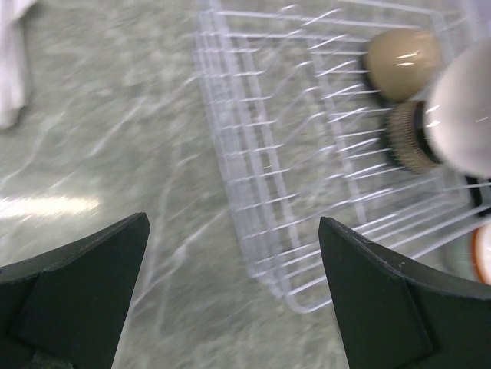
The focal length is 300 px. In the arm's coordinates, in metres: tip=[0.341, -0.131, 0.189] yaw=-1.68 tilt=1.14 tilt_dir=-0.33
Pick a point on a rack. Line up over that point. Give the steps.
Rack: at (307, 154)
Spot straight below the gripper: (163, 236)
Error right in the image ≈ 0.180 m
Error up in the image ≈ 0.114 m
Image right, in the arm's axes = (cos(yaw), sin(yaw)) = (cos(-1.68), sin(-1.68)) = (-0.109, -0.994)
Image up, in the arm's axes = (-sin(yaw), cos(yaw)) = (0.994, -0.109)
Move = error right * image right + error up * image up = 0.180 * (-0.109, -0.994) + 0.114 * (0.994, -0.109) = (0.094, -0.191) m
Target = tip + move = (0.341, -0.131) + (0.094, -0.191) = (0.435, -0.322) m
Length of the move = sqrt(0.094^2 + (-0.191)^2) = 0.213 m
Already lined up (within 0.02 m)? 0.213 >= 0.02, so no
